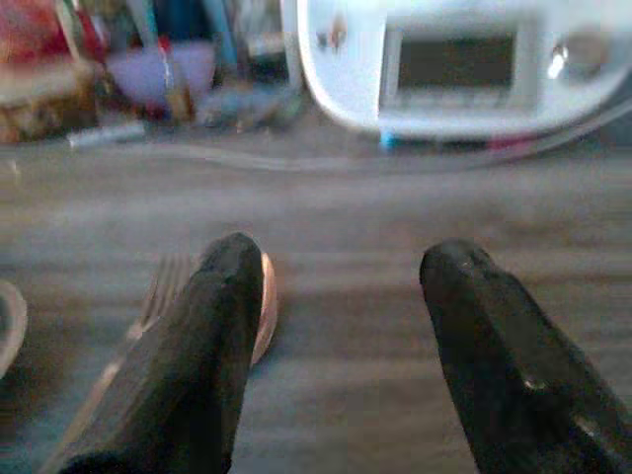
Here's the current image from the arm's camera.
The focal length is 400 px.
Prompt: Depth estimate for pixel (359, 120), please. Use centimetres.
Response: 35.2

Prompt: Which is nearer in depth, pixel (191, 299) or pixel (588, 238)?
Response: pixel (191, 299)

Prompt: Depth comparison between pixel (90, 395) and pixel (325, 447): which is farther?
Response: pixel (90, 395)

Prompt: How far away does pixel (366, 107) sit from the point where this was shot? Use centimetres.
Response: 34.7

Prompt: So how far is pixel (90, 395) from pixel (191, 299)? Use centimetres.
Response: 13.1

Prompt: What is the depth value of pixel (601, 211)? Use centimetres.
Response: 23.4

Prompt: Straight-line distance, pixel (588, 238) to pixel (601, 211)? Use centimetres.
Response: 3.3

